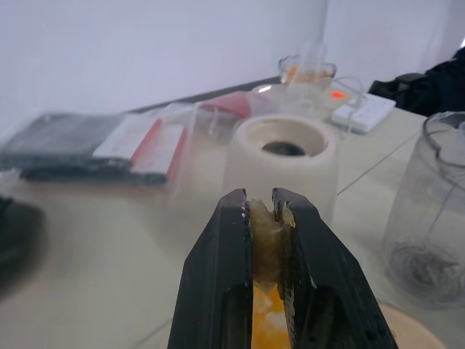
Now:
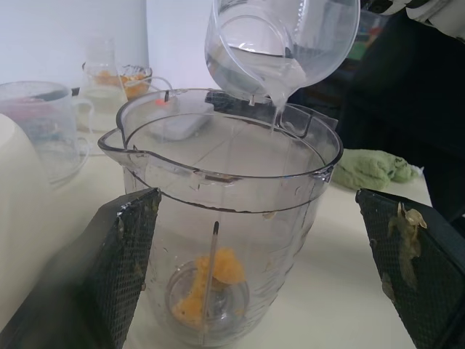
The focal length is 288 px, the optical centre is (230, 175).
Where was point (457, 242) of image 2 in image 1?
on the gripper
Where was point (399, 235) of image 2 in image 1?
on the gripper
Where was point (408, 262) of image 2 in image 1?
on the gripper
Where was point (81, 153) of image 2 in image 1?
hidden
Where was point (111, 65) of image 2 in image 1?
[311, 63]
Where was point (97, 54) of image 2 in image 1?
[303, 54]
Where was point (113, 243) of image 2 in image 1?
on the gripper
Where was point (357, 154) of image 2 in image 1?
out of view
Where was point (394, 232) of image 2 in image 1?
on the gripper
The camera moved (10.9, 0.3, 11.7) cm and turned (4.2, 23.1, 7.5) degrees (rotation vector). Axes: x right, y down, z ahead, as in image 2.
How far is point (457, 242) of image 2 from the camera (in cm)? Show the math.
In image 1: it moves with the camera, so can't triangulate
Estimated depth ≈ 6.3 cm
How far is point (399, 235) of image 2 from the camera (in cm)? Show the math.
In image 1: it moves with the camera, so can't triangulate
Estimated depth ≈ 7.5 cm
